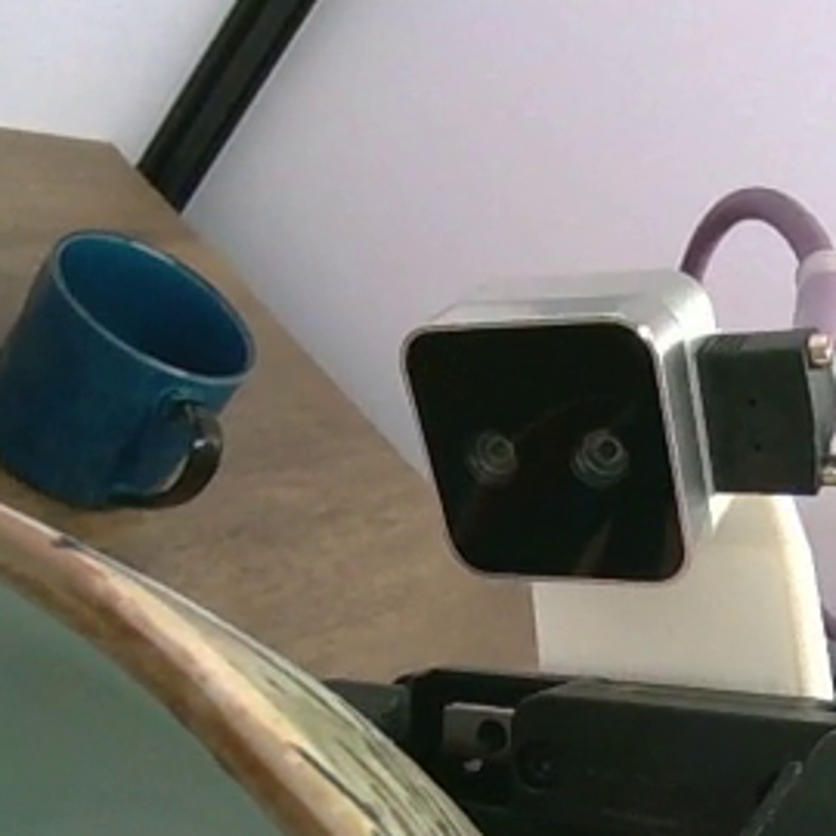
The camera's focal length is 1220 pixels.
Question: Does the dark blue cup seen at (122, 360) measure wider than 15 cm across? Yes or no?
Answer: no

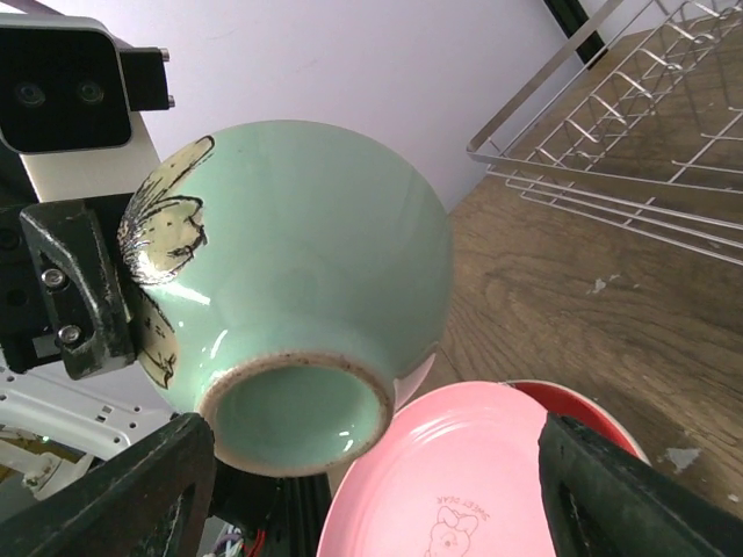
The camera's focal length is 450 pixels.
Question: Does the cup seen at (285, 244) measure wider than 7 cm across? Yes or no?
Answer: yes

